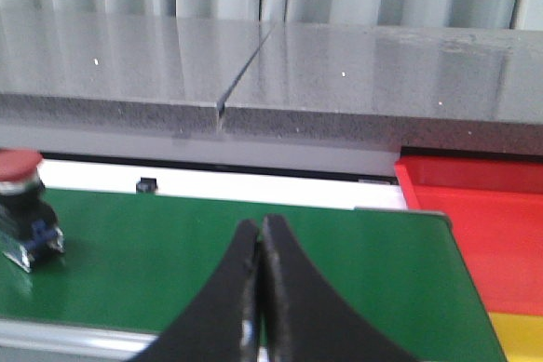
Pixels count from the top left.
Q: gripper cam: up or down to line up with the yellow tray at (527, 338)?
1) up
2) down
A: 2
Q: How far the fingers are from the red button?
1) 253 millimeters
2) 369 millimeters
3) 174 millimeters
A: 1
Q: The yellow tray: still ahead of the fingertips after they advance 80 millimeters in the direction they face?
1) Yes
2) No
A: 1
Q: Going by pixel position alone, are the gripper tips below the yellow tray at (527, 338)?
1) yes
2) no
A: 2
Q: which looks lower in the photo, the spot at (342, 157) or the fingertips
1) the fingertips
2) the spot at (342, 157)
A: 1
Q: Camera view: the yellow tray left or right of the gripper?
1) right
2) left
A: 1
